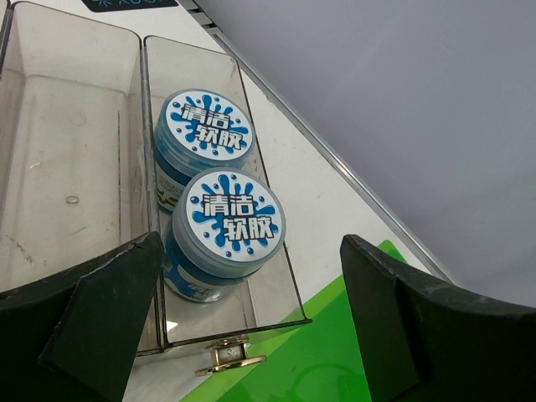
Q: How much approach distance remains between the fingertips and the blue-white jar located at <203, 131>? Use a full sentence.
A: The along-axis distance from the fingertips to the blue-white jar located at <203, 131> works out to 8.4 cm.
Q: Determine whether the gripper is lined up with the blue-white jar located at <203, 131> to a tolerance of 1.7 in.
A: yep
